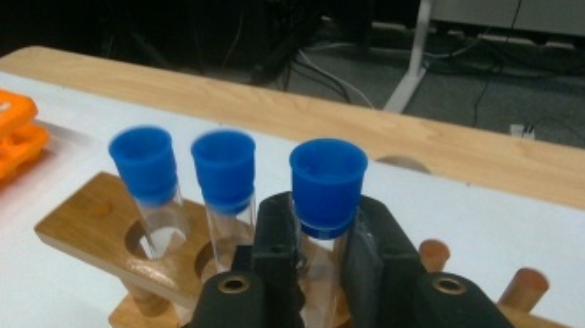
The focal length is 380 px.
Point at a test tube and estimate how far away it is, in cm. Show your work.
Pixel: (223, 148)
Edges: (219, 130), (244, 244)
Apparent size = √((244 − 219)² + (244 − 130)²) = 117 px
Actual size ≈ 3.1 cm
Depth = focal length × actual size ÷ apparent size = 380 × 3.1 ÷ 117 = 10.1 cm
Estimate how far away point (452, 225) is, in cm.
23.4
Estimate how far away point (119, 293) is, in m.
0.216
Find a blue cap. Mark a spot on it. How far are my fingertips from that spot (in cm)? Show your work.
Where the fingertips would meet: at (311, 228), depth ≈ 11.2 cm
Blue cap: at (326, 158), depth ≈ 7.0 cm
Forward = object depth − fingertip depth = 7.0 − 11.2 = -4.2 cm
Right of the fingertips ≈ 0.0 cm
Down from the fingertips ≈ -1.5 cm
Distance = √(forward² + right² + down²) = √((-4.2)² + 0.0² + (-1.5)²) = 4.5 cm
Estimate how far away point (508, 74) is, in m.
1.569
